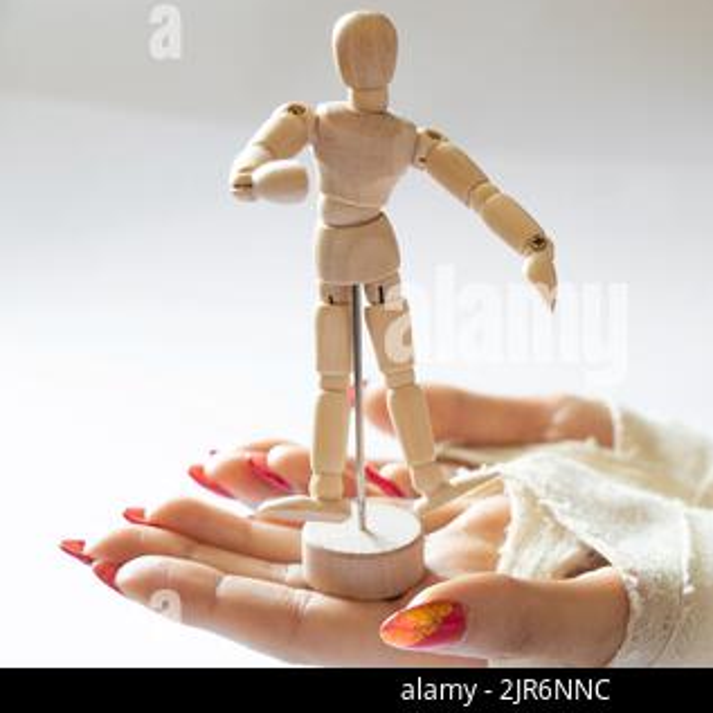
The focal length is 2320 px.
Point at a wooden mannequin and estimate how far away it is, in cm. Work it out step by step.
Position in the image: (367, 264)
Edges: (367, 12), (367, 597)
Size in pixels = 597 - 12 = 585 px
Physical size ~ 16.3 cm
Distance = focal length * physical size / size in pixels = 2320 * 16.3 / 585 = 64.6 cm
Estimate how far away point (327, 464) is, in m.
0.675
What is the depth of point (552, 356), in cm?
93.6
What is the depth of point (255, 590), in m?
0.685
